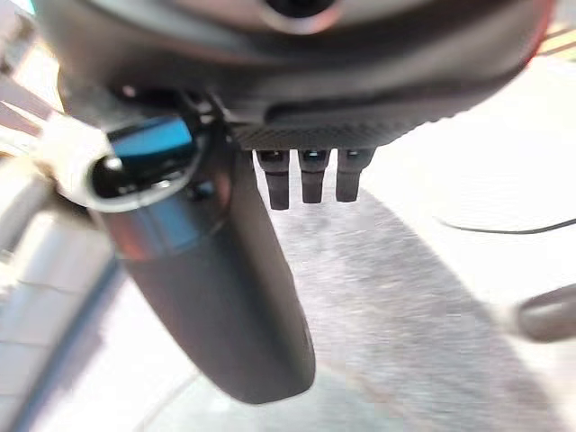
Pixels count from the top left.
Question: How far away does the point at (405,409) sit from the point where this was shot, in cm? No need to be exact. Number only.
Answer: 40

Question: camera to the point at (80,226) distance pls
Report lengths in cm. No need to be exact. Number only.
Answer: 88

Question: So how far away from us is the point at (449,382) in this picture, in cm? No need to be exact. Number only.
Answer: 38

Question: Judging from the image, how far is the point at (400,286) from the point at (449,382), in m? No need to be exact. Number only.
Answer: 0.15

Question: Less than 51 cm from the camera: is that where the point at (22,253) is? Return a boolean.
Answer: false

